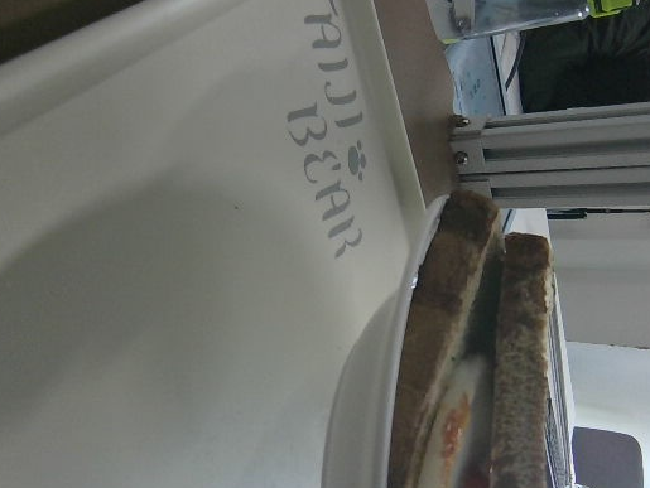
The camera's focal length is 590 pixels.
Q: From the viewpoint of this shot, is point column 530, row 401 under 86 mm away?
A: No.
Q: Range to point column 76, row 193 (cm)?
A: 16.8 cm.
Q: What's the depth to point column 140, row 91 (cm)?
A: 18.9 cm.
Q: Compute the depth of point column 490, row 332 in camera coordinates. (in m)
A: 0.160 m.
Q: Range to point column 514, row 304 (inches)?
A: 6.5 in.
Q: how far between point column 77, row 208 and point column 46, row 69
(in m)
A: 0.039 m.
